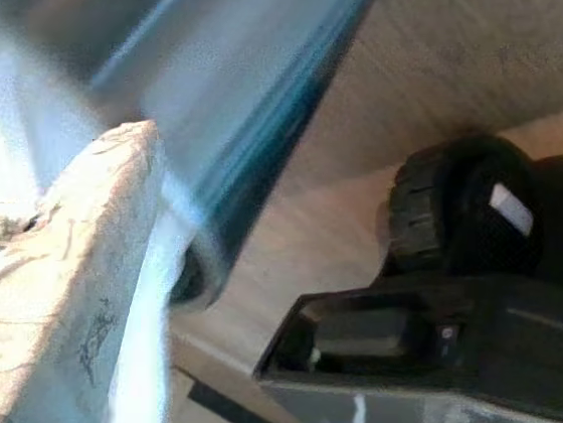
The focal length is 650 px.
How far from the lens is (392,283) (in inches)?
18.88

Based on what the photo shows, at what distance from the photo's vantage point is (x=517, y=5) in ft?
1.361

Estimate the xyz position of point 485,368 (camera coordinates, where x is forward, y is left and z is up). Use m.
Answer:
(0.368, -0.118, -0.091)

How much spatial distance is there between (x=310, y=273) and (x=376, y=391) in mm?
560

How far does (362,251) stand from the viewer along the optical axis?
0.834 m

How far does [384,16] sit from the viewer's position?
0.480 meters

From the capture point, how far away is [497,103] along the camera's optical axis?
500 millimetres

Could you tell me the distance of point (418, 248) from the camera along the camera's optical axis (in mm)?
494

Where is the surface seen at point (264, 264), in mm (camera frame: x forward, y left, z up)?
(1033, 23, -82)

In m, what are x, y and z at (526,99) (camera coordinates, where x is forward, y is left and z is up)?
(0.481, -0.189, 0.086)

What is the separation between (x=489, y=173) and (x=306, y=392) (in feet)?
0.716

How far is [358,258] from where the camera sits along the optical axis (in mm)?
857

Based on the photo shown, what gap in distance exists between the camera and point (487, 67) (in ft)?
1.557

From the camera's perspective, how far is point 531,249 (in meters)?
0.499

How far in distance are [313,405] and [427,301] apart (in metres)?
0.126

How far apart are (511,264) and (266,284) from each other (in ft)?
2.139

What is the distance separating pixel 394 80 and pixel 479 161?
99 millimetres
